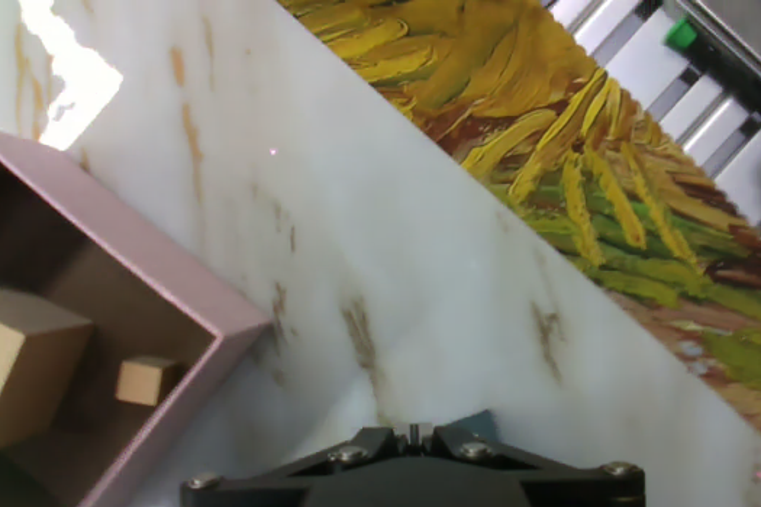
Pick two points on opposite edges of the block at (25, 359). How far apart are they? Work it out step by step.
Physical size ~ 6.9 cm
Edges: (25, 294), (25, 438)
Apparent size = 438 - 294 = 144 px
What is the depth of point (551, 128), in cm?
33.3
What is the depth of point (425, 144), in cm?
33.5
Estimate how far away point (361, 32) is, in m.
0.333
